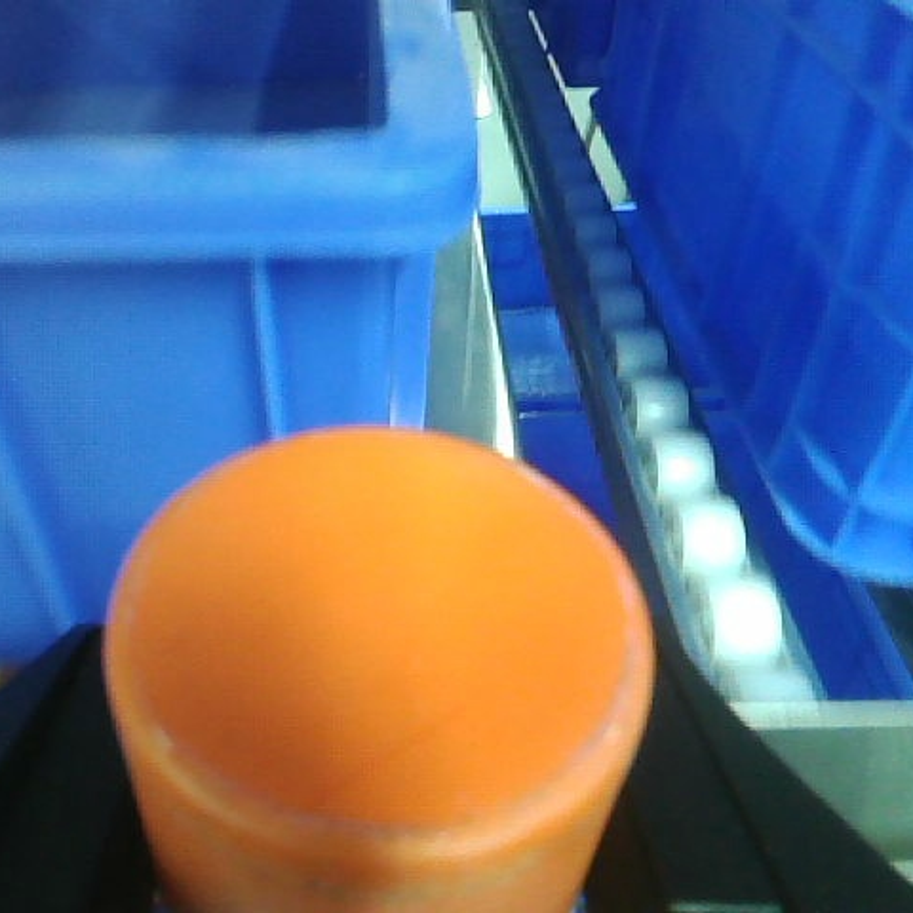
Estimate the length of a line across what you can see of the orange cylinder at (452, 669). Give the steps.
Physical size ≈ 4.4 cm
Edges: (103, 669), (653, 669)
Size in pixels = 653 − 103 = 550 px
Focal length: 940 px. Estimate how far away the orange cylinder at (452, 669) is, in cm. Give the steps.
Distance from the camera = focal length × physical size ÷ size in pixels = 940 × 4.4 ÷ 550 = 7.5 cm
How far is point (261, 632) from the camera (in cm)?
7.7
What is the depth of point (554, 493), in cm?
9.0
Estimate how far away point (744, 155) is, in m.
0.354
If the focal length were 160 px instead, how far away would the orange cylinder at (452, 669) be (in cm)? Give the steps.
Distance from the camera = focal length × physical size ÷ size in pixels = 160 × 4.4 ÷ 550 = 1.3 cm
